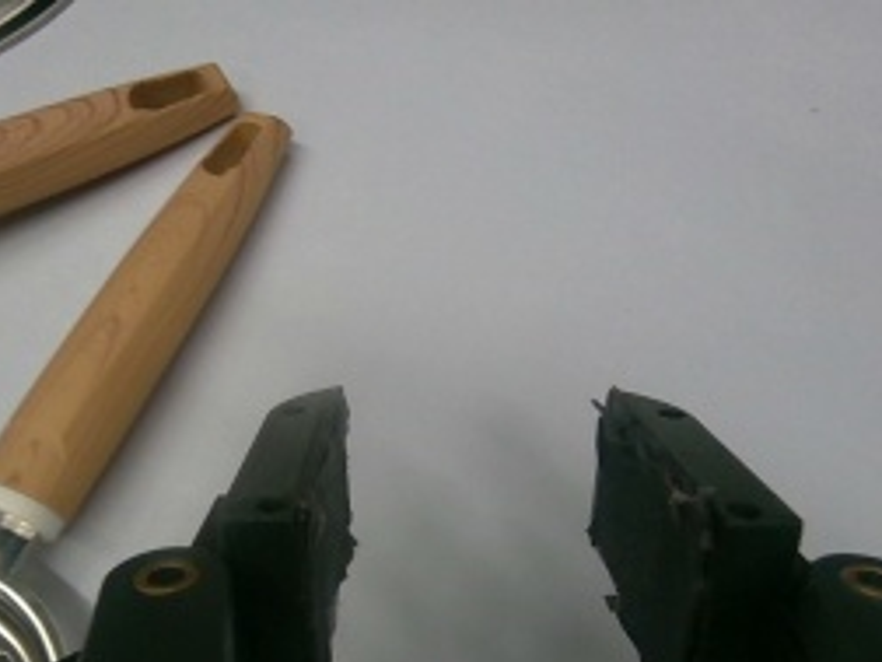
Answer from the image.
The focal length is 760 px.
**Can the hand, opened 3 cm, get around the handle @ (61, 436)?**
Yes

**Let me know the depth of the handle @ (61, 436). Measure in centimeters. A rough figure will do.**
Estimated at 15 cm.

